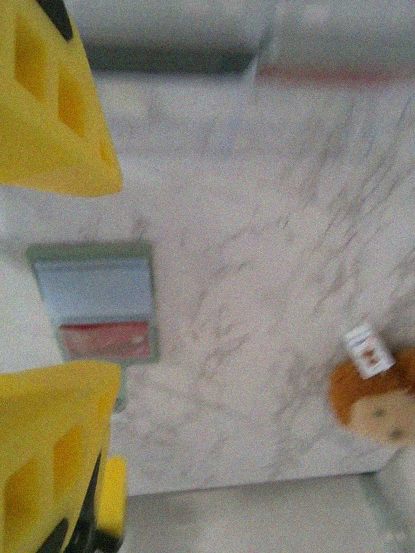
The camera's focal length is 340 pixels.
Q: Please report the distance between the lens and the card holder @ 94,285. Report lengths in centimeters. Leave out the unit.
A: 30.1
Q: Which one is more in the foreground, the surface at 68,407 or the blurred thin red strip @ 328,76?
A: surface at 68,407
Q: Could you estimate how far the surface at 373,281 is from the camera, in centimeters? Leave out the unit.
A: 35.3
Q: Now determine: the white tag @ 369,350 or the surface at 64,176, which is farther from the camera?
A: white tag @ 369,350
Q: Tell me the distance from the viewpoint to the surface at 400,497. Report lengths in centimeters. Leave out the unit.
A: 64.1
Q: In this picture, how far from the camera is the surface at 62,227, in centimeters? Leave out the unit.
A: 27.6
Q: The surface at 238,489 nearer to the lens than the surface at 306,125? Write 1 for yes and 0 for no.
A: 0
